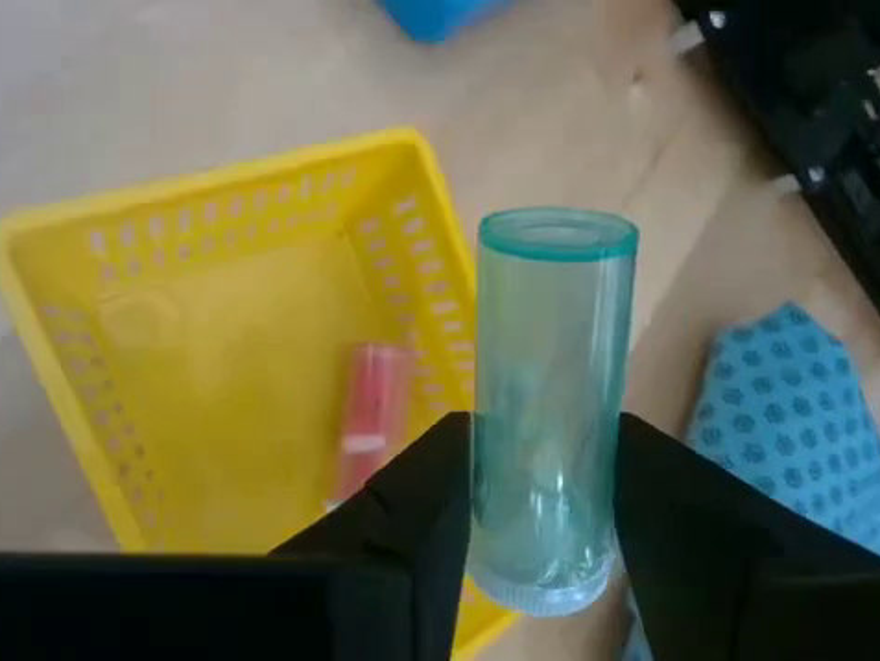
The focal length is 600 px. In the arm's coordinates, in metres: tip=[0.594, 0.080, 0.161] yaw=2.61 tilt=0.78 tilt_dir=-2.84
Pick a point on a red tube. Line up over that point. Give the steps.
Red tube: at (371, 420)
Going straight down, the gripper lands at: (301, 449)
Gap right in the picture ≈ 0.015 m
Gap up in the picture ≈ 0.010 m
Picture right, in the arm's axes = (cos(yaw), sin(yaw)) = (cos(2.61), sin(2.61)) = (-0.862, 0.507)
Picture up, in the arm's axes = (-sin(yaw), cos(yaw)) = (-0.507, -0.862)
Move = gap right · picture right + gap up · picture up = 0.015 · (-0.862, 0.507) + 0.010 · (-0.507, -0.862) = (-0.018, -0.001) m
New position = tip + move = (0.594, 0.080) + (-0.018, -0.001) = (0.576, 0.079) m
Distance to move = √((-0.018)² + (-0.001)²) = 0.018 m
Lined up already (within 0.02 m)? 0.018 < 0.02, so yes
